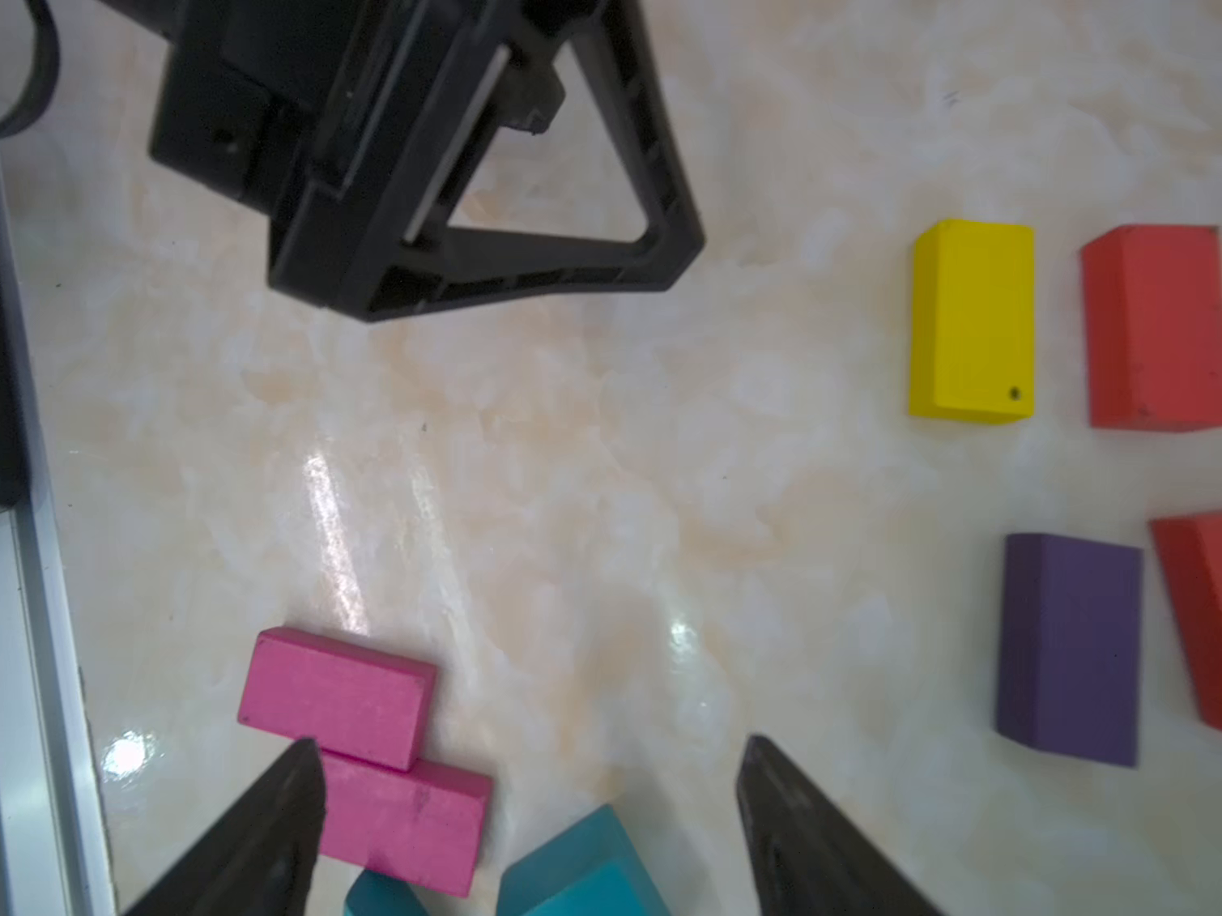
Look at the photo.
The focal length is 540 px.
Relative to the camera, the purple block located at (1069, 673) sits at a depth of 16.5 centimeters.
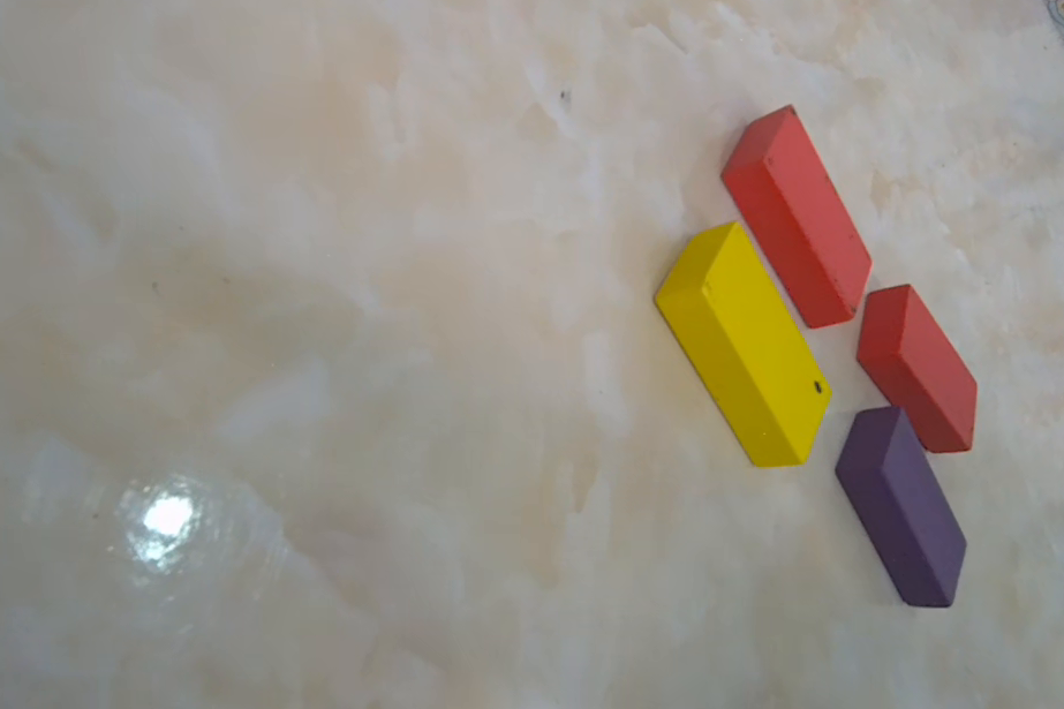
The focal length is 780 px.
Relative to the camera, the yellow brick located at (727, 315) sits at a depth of 20.3 centimeters.
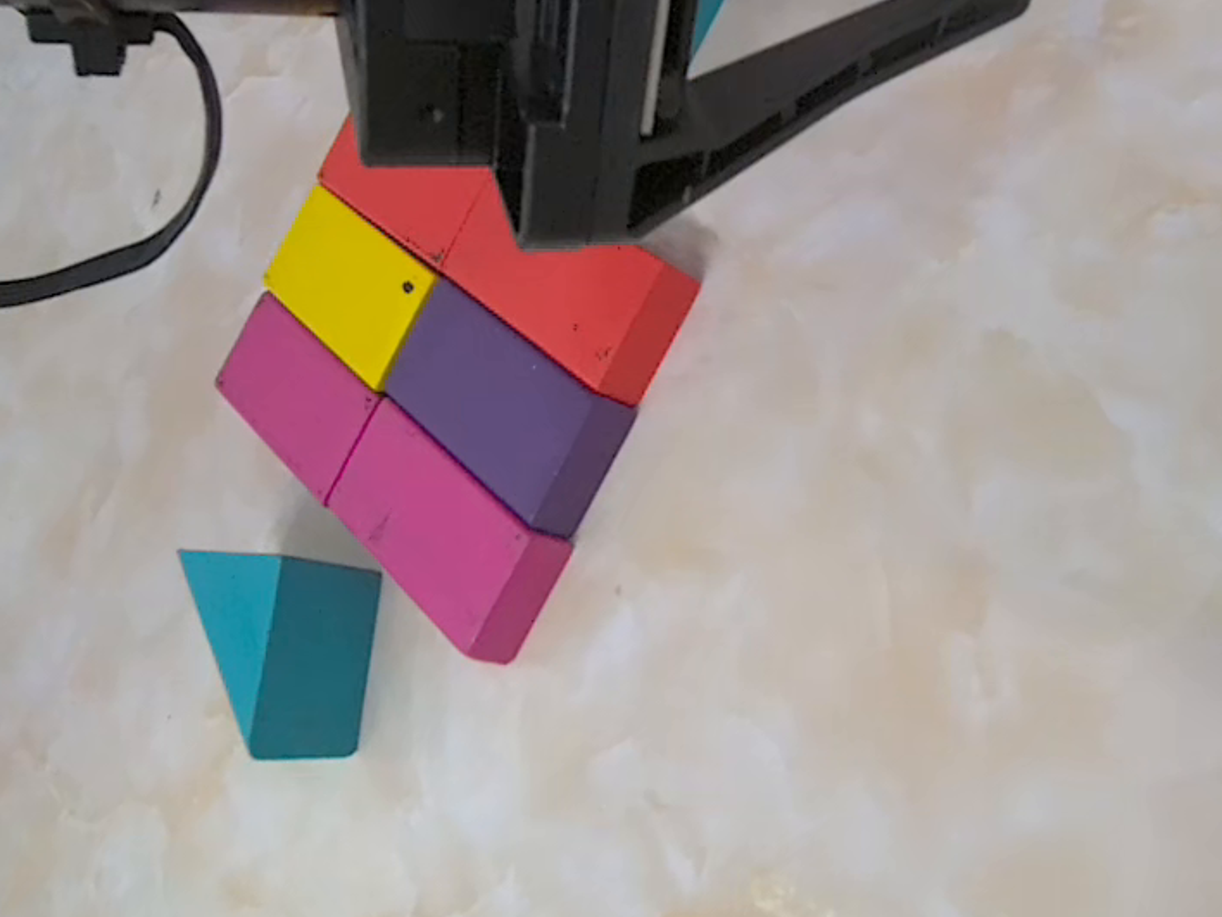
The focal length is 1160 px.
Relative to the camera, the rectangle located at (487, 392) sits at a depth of 25.8 centimeters.
